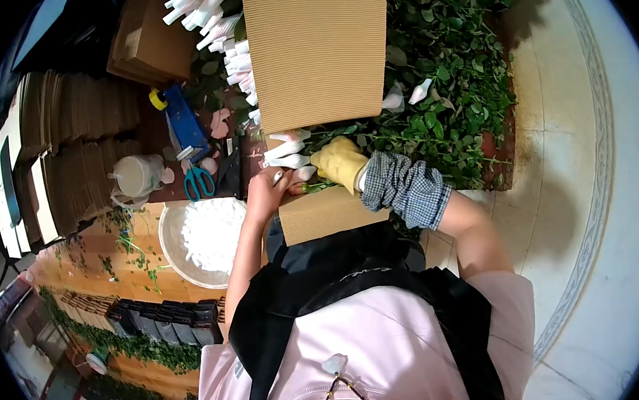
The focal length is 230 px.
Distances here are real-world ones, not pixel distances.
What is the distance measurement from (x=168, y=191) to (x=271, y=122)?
379 mm

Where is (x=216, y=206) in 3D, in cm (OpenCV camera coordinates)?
(-55.9, 3.4, 116.2)

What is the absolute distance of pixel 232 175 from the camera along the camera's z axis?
52.2 cm

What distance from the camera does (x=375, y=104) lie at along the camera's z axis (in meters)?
0.376

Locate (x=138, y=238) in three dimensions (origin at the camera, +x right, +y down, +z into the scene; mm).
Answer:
(-1369, 281, 1323)

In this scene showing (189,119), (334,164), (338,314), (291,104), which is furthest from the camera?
(189,119)

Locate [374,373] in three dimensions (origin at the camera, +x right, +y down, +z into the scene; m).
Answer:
(0.049, 0.155, 0.159)

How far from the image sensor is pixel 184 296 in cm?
151.0

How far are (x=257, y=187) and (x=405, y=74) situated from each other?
401mm

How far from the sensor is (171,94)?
1.440 feet

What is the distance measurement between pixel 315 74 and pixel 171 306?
6.322 ft

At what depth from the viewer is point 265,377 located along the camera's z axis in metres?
0.169

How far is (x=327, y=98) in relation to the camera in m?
0.354

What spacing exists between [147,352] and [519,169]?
10.181ft

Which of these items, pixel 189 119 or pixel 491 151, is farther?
pixel 491 151

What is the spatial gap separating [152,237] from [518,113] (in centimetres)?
232.1

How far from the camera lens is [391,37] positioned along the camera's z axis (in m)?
0.347

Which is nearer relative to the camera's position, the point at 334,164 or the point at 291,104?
the point at 291,104

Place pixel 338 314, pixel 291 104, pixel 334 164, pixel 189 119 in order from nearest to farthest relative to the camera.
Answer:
pixel 338 314
pixel 291 104
pixel 334 164
pixel 189 119

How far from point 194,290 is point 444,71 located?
1.944 m

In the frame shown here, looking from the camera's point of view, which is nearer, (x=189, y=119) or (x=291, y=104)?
(x=291, y=104)

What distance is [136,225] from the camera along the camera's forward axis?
1.308 m

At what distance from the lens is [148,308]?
4.315 ft
